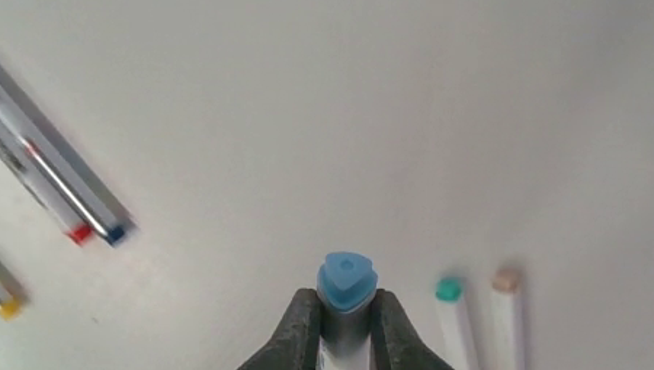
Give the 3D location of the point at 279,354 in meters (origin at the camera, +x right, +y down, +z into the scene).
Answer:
(-0.008, 0.028, 0.101)

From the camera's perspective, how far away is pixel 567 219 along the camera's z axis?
28.1 cm

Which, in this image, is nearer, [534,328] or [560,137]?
[560,137]

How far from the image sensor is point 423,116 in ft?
0.891

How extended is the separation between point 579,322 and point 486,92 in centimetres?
12.2

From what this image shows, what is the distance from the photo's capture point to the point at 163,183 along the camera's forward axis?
282mm

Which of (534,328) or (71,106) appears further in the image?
(534,328)

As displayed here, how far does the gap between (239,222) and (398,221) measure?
0.072m

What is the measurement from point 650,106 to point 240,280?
199mm

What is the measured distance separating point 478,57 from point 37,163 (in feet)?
0.638

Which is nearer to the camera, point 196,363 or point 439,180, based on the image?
point 439,180

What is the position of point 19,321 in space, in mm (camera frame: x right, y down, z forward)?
(-147, 66, 301)

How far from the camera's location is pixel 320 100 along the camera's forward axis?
0.271m

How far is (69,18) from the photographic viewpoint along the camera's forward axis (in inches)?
10.46

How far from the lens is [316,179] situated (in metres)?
0.279

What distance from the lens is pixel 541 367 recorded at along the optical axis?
0.987ft

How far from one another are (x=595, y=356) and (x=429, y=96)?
15.4 cm

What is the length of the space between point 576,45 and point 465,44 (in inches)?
1.83

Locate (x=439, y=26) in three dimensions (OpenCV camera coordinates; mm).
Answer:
(47, -65, 262)

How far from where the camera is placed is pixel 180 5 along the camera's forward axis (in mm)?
263

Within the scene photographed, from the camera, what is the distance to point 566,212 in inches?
11.03
